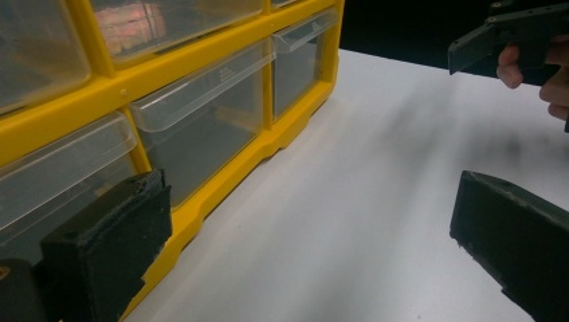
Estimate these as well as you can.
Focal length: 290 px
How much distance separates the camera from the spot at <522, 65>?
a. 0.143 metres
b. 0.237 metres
b
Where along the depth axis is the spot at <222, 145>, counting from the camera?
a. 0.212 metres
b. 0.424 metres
a
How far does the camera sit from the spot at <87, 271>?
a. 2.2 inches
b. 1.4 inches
a
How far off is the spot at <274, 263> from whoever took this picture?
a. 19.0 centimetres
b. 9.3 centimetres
a
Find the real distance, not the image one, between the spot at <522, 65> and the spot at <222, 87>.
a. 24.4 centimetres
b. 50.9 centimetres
a
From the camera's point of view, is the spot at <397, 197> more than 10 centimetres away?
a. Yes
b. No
a
